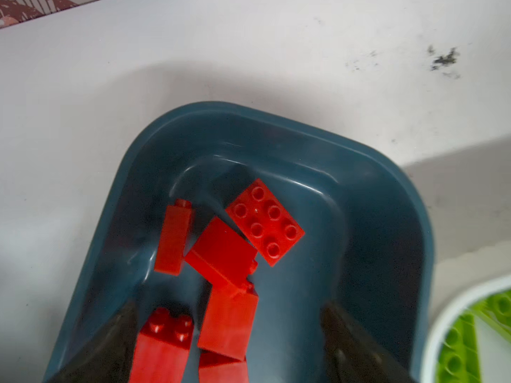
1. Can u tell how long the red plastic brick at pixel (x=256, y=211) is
My estimate is 1.9in.
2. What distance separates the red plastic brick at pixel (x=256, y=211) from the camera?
Somewhere near 6.4in.
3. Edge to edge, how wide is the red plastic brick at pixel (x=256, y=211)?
The red plastic brick at pixel (x=256, y=211): about 1.2in.
